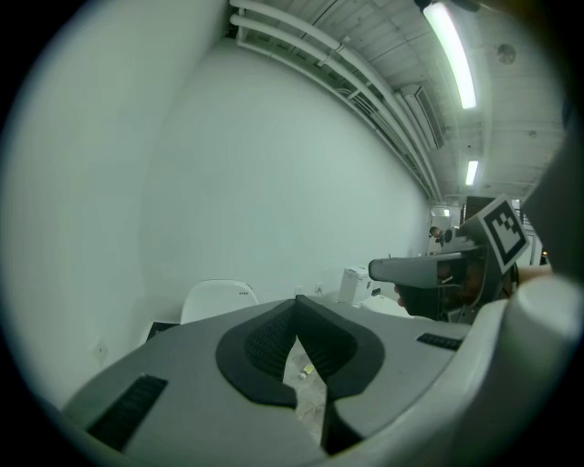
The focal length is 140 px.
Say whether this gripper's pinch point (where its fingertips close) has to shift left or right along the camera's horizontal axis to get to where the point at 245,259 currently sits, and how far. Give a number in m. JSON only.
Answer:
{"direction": "left", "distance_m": 0.321}

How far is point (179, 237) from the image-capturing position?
69.3 cm

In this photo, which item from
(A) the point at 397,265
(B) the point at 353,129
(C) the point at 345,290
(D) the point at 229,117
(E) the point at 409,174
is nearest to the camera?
(A) the point at 397,265

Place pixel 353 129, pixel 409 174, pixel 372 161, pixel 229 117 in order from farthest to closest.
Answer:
pixel 409 174 > pixel 372 161 > pixel 353 129 > pixel 229 117

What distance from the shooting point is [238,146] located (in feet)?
2.523

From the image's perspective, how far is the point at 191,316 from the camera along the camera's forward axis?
487 mm

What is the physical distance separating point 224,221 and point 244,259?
287mm

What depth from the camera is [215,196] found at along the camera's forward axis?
76.3 cm

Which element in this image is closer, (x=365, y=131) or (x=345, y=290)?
(x=345, y=290)

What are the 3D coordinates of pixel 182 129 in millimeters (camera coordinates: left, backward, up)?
(665, -581, 646)

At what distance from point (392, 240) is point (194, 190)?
2.499m

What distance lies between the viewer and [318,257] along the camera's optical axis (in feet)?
3.932

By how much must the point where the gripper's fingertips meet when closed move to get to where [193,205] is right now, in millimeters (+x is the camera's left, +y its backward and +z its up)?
(592, -601, 224)

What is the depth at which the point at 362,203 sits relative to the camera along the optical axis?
1388 millimetres

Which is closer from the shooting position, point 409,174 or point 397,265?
point 397,265

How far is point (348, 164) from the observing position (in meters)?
1.216

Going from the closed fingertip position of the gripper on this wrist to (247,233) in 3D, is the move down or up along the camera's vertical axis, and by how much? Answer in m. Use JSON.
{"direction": "up", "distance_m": 0.055}

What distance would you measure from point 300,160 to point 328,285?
3.894 feet

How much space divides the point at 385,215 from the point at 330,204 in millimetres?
1061

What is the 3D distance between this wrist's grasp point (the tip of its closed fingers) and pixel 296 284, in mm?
1088

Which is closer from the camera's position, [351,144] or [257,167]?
[257,167]

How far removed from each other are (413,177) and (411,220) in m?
0.903

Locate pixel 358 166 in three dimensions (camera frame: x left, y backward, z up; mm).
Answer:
(-707, -1287, 722)

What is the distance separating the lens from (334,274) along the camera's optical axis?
133.0 centimetres

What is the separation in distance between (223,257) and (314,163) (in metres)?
0.990

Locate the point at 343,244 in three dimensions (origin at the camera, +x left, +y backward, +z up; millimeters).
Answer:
(-523, -1327, -108)

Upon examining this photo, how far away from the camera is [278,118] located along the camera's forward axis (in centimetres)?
84.6
